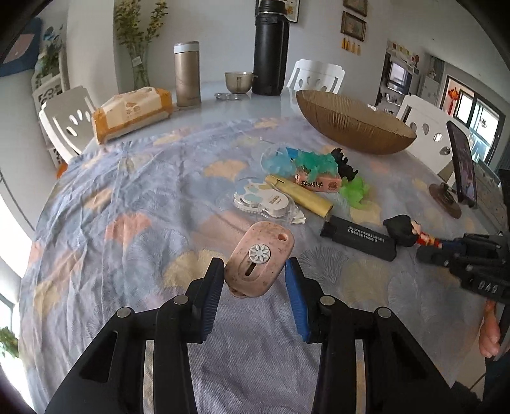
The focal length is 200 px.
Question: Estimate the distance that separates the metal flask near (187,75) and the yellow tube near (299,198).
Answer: 44.9 centimetres

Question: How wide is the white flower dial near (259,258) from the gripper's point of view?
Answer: 1.4 centimetres

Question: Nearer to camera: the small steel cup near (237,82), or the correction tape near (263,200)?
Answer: The correction tape

